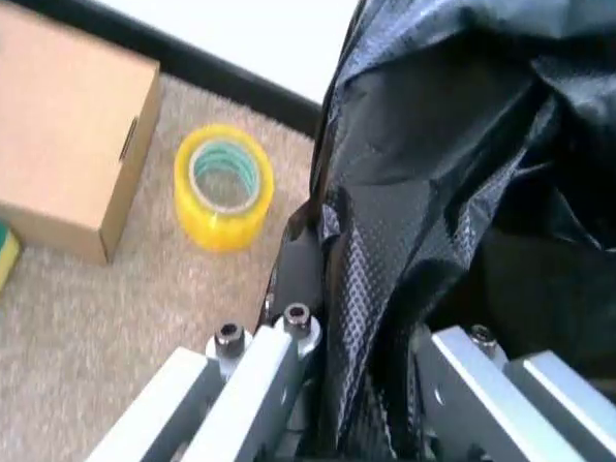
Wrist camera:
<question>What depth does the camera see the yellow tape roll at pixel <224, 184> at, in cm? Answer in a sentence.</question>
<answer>Relative to the camera, the yellow tape roll at pixel <224, 184> sits at a depth of 42.7 cm.</answer>
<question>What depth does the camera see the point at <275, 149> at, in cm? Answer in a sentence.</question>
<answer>Relative to the camera, the point at <275, 149> sits at a depth of 49.5 cm.</answer>
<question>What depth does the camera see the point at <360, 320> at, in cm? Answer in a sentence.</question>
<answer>Relative to the camera, the point at <360, 320> sits at a depth of 8.8 cm.</answer>
